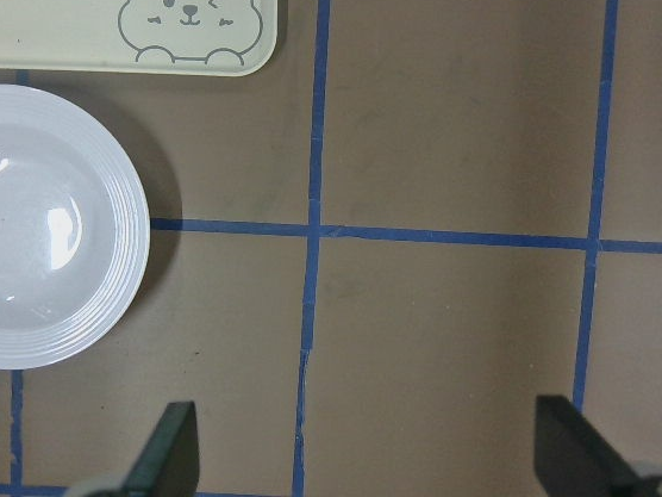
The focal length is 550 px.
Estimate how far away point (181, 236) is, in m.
0.47
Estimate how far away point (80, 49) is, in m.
0.45
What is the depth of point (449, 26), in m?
0.46
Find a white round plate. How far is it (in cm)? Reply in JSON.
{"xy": [45, 219], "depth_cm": 45.6}
